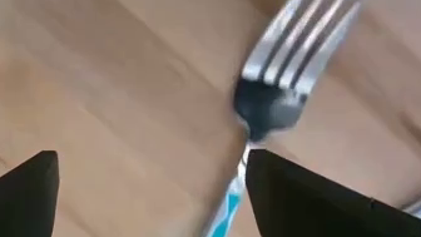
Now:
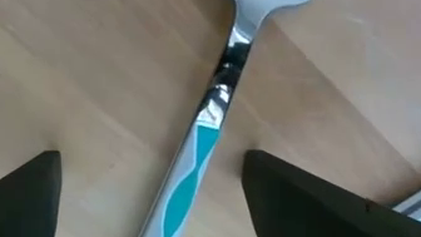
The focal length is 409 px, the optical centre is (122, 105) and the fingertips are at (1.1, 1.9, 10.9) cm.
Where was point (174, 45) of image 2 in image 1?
[215, 147]
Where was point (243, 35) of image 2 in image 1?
[254, 144]
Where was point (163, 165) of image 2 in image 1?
[209, 214]
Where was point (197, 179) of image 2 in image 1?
[228, 222]
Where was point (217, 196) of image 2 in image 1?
[242, 232]
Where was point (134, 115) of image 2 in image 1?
[190, 182]
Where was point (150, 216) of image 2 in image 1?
out of view
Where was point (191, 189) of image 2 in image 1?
[224, 228]
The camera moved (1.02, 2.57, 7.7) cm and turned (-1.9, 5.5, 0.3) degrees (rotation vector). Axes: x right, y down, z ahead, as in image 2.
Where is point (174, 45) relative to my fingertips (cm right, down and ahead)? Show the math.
Same point in image 1: (215, 147)
Lens distortion: small
Without the rotation = (215, 147) rotated by (1.9, -5.5, -0.3) degrees = (174, 132)
Parallax in y = 132 - 45 = 87 px
Pixels from centre = 132 - 105 = 27 px
Depth = (focal length * move down - pixels from centre * move ahead) / parallax = (409 * 2.57 - 27 * 7.7) / 87 = (1051.13 - 207.9) / 87 = 843.23 / 87 = 9.7 cm
Right of the camera = (x - centre x) * depth / focal length = (174 - 122) * 9.7 / 409 = 1.2 cm
Down from the camera = (y - centre y) * depth / focal length = (45 - 105) * 9.7 / 409 = -1.4 cm
From the fingertips = (right, down, depth) - fingertips = (1.2, -1.4, 9.7) - (1.1, 1.9, 10.9) = (0.1, -3.3, -1.2) cm
Between the fingers? no
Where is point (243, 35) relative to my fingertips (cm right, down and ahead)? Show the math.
Same point in image 1: (254, 144)
Lens distortion: small
Without the rotation = (254, 144) rotated by (1.9, -5.5, -0.3) degrees = (212, 129)
Parallax in y = 129 - 35 = 94 px
Pixels from centre = 129 - 105 = 24 px
Depth = (focal length * move down - pixels from centre * move ahead) / parallax = (409 * 2.57 - 24 * 7.7) / 94 = (1051.13 - 184.8) / 94 = 866.33 / 94 = 9.2 cm
Right of the camera = (x - centre x) * depth / focal length = (243 - 122) * 9.2 / 409 = 2.7 cm
Down from the camera = (y - centre y) * depth / focal length = (35 - 105) * 9.2 / 409 = -1.6 cm
From the fingertips = (right, down, depth) - fingertips = (2.7, -1.6, 9.2) - (1.1, 1.9, 10.9) = (1.6, -3.5, -1.7) cm
Between the fingers? no
